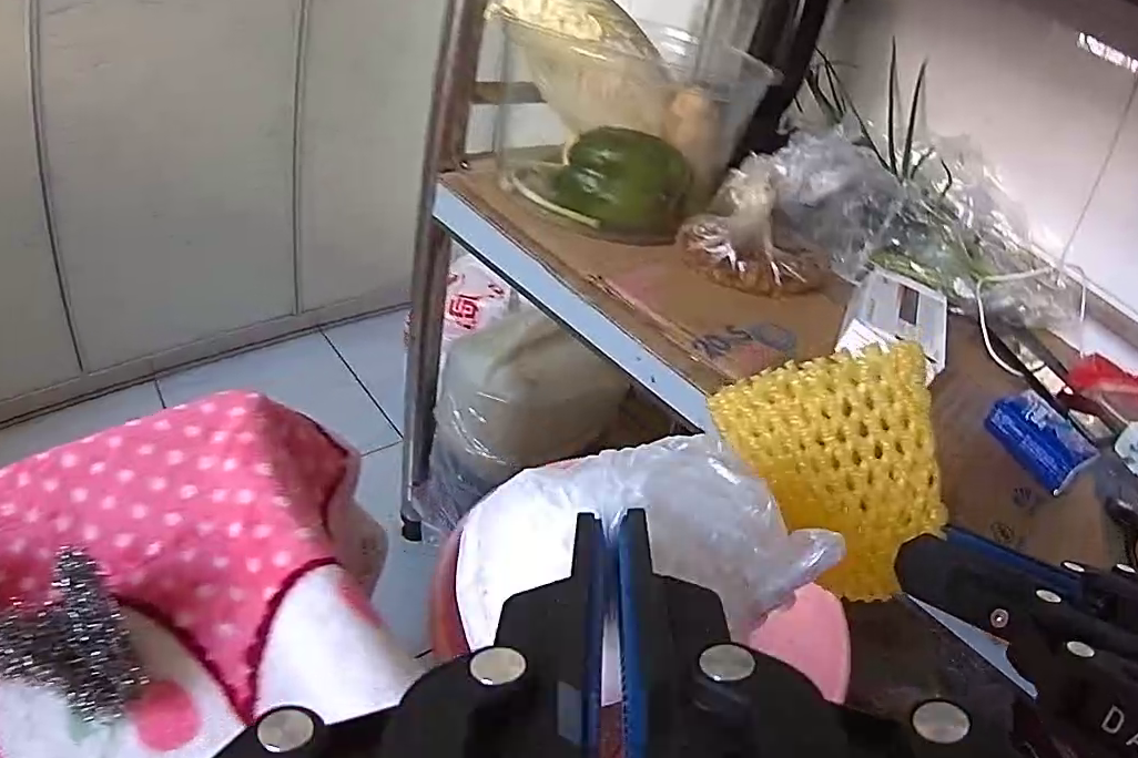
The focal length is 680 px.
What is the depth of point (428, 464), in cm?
77.4
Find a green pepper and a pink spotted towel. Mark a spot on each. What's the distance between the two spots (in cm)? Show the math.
Green pepper: pixel (626, 181), depth ≈ 50.6 cm
Pink spotted towel: pixel (225, 526), depth ≈ 26.7 cm
Difference in the image plane ≈ 28.1 cm
Depth difference = 50.6 - 26.7 = 23.9 cm
Total distance = sqrt(difference in the image plane^2 + depth difference^2) = sqrt(28.1^2 + 23.9^2) = 36.9 cm
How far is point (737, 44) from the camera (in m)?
0.584
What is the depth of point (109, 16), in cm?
60.2
